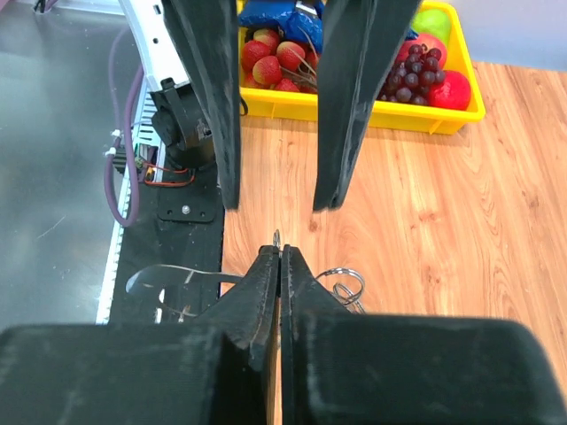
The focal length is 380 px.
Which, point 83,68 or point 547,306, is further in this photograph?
point 83,68

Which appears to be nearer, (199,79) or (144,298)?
(199,79)

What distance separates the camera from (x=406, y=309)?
1.558 ft

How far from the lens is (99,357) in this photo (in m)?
0.032

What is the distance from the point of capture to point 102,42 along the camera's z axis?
0.574m

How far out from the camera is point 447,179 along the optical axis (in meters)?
0.569

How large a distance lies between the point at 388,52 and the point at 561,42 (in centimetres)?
83.9

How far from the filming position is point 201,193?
0.489 m

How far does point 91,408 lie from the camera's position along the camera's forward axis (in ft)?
0.098

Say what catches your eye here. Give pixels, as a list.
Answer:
- thin metal keyring [276, 236]

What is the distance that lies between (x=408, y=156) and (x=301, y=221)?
0.674 feet

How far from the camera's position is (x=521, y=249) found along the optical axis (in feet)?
1.768

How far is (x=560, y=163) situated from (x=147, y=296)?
66.0cm

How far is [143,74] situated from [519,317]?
0.620 meters

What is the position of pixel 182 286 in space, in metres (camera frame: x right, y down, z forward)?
(-0.117, 0.086, 0.441)

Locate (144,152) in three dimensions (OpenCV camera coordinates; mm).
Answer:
(-186, -80, 507)

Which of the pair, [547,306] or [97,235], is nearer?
[97,235]

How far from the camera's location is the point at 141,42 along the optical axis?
0.359m
